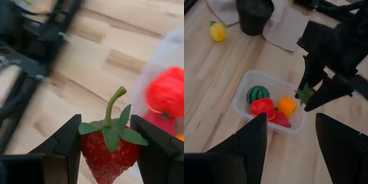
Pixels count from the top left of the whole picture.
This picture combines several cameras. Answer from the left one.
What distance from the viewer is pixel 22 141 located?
393mm

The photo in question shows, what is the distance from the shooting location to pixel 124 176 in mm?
264

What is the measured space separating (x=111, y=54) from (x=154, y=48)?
0.081m

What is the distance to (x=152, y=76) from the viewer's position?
20.5cm

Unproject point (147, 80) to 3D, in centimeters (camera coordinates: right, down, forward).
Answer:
(6.9, -1.5, 20.4)

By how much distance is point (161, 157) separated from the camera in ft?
0.227

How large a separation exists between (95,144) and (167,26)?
0.276 meters

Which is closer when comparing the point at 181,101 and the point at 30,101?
the point at 181,101

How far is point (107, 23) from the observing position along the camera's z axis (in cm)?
34.7

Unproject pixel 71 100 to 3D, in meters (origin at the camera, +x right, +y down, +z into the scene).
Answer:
(-0.043, 0.017, 0.350)

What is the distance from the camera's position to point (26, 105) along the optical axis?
399 millimetres

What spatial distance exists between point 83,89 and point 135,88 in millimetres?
109

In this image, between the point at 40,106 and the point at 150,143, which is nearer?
the point at 150,143

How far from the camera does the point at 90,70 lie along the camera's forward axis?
34.2cm

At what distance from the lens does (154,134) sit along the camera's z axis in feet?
0.254

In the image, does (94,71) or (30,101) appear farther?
(30,101)

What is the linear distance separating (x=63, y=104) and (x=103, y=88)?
100 mm
